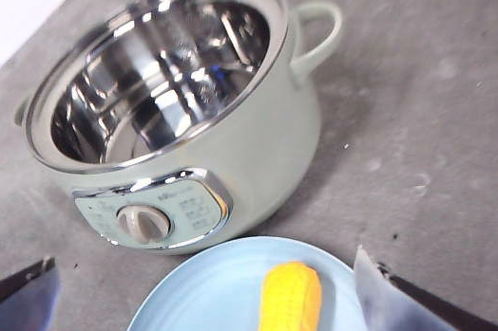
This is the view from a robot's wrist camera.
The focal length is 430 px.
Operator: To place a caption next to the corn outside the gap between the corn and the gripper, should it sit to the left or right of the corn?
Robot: right
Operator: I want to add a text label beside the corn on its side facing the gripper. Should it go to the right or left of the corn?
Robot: left
